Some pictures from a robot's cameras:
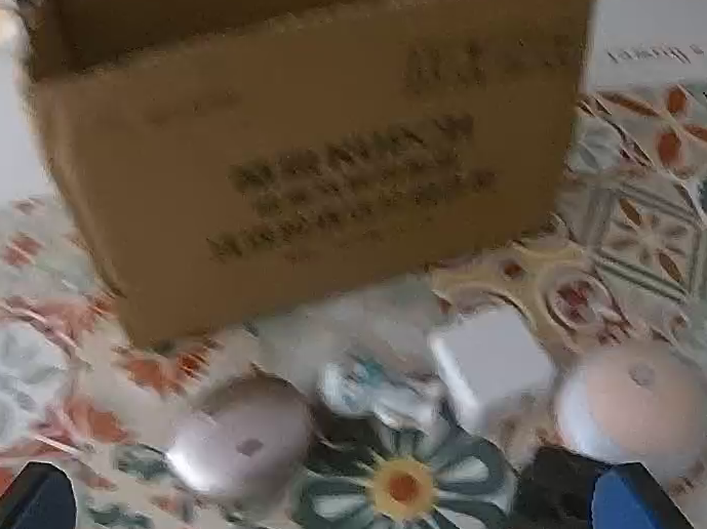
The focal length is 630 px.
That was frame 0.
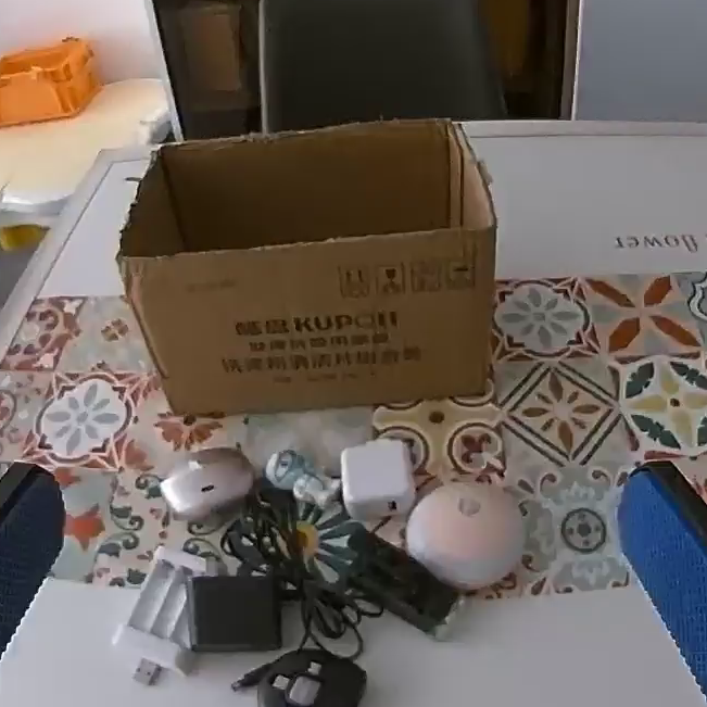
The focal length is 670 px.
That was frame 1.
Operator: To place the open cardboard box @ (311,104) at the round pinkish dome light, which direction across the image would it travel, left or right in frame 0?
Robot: right
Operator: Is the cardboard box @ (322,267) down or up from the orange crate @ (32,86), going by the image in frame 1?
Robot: down
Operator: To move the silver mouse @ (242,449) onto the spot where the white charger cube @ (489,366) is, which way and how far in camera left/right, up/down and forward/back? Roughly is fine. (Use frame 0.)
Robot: 10 cm right, 3 cm up and 2 cm forward
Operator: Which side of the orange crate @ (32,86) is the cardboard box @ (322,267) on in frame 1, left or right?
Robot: right
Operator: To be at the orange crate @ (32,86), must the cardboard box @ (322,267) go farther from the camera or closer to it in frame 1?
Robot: farther
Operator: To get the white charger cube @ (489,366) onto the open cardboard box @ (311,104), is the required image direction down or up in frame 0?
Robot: up
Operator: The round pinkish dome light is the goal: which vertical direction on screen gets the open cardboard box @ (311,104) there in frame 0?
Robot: down
